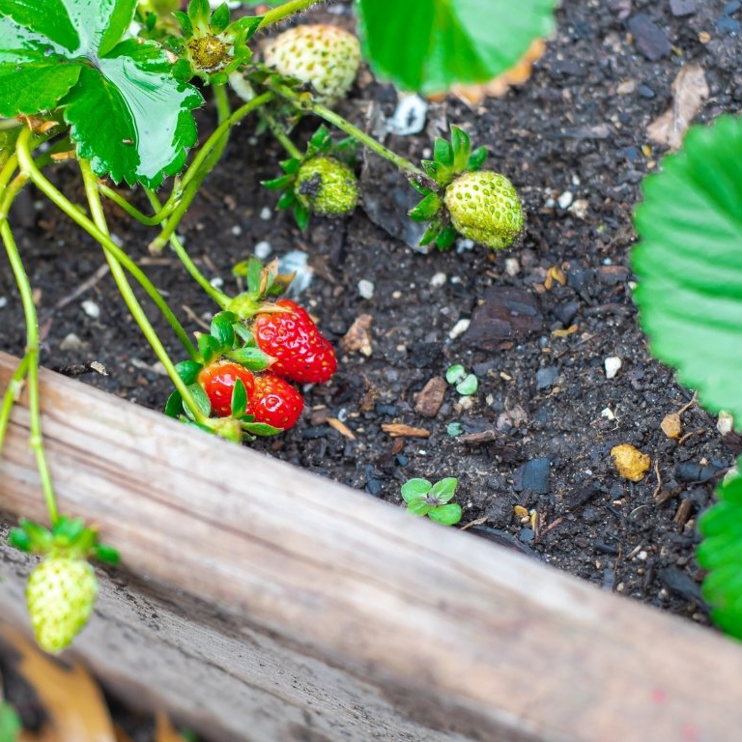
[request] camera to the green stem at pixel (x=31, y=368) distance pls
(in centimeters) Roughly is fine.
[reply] 37
